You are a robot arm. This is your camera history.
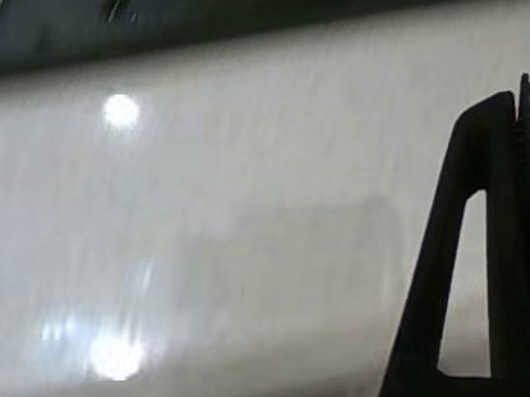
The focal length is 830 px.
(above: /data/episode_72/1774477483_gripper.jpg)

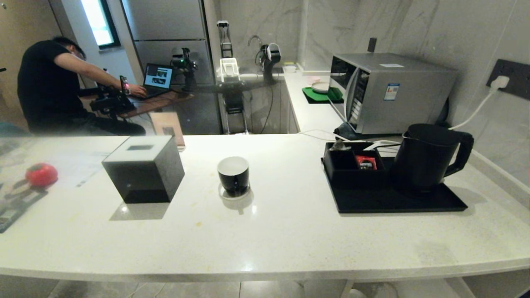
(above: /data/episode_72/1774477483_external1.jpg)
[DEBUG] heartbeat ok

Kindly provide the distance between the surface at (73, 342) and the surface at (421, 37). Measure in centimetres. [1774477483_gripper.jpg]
18.5cm
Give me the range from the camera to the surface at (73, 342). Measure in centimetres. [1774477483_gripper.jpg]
30.8cm
